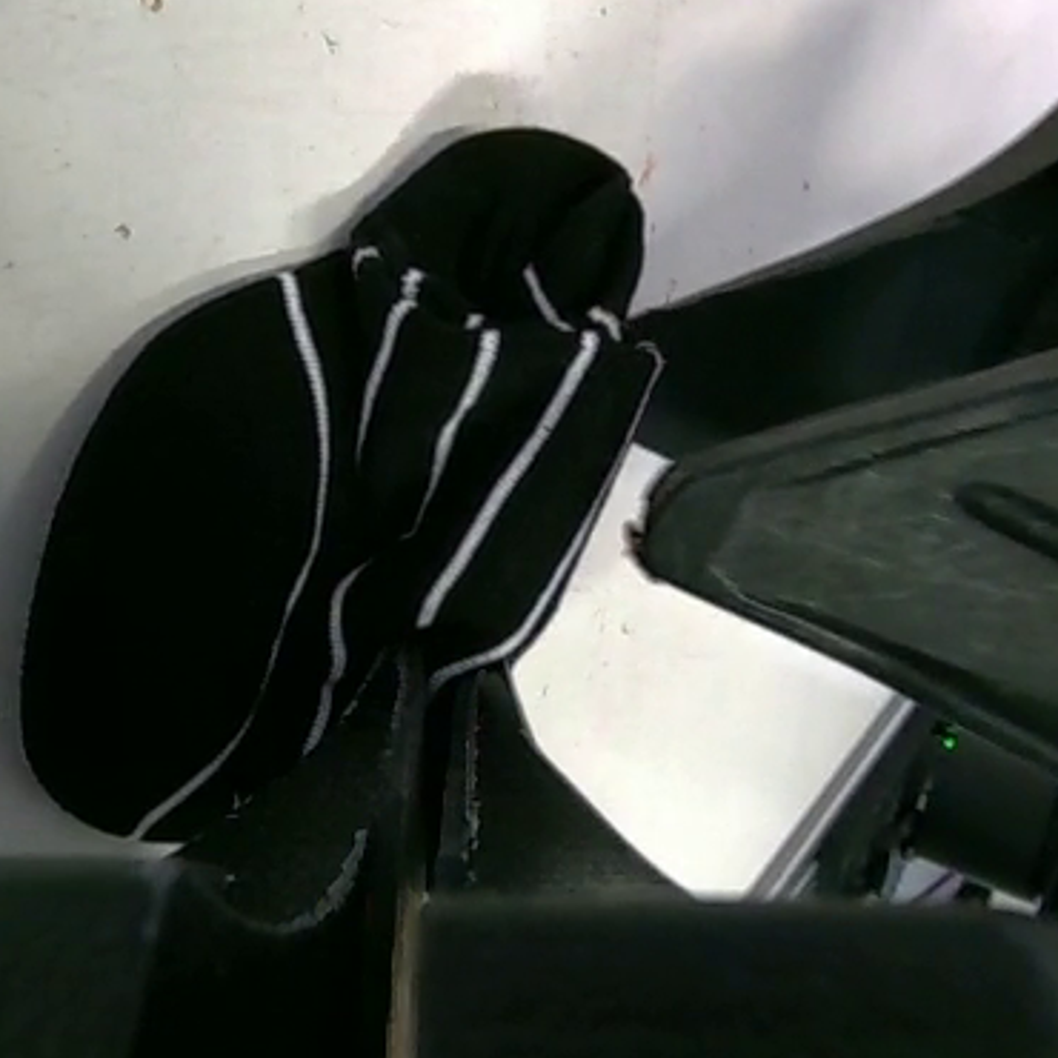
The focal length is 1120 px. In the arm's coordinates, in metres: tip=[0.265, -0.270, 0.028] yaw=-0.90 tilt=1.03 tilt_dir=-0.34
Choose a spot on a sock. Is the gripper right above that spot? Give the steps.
Sock: at (358, 458)
Spot straight below the gripper: (337, 628)
Error right in the image ≈ -0.005 m
Error up in the image ≈ 0.029 m
Image right, in the arm's axes = (cos(yaw), sin(yaw)) = (cos(-0.90), sin(-0.90)) = (0.622, -0.783)
Image up, in the arm's axes = (-sin(yaw), cos(yaw)) = (0.783, 0.622)
Move = error right × image right + error up × image up = -0.005 × (0.622, -0.783) + 0.029 × (0.783, 0.622) = (0.020, 0.022) m
Target = tip + move = (0.265, -0.270) + (0.020, 0.022) = (0.285, -0.248) m
Length of the move = √(0.020² + 0.022²) = 0.030 m
Lined up (within 0.02 m)? 0.030 ≥ 0.02, so no
